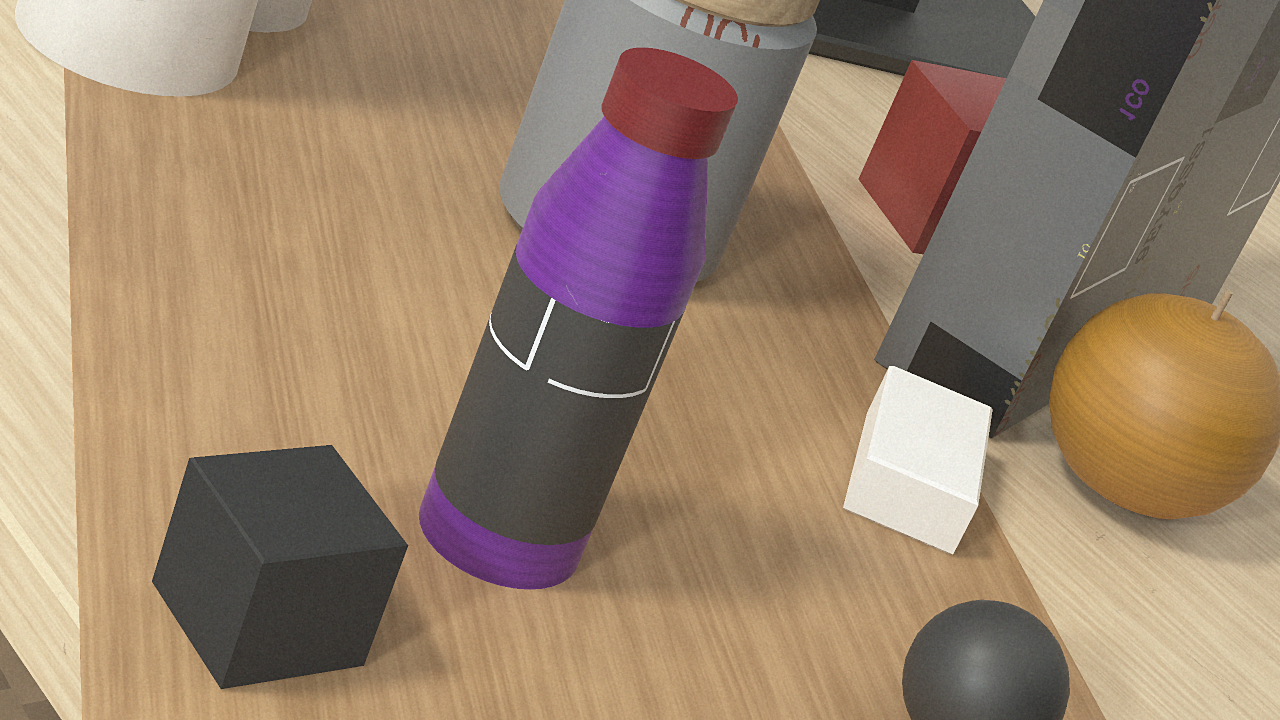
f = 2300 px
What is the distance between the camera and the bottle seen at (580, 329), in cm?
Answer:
55.4 cm
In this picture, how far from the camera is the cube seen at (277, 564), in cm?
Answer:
50.7 cm
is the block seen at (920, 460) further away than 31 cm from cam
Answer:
yes
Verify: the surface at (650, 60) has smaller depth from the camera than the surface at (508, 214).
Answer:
yes
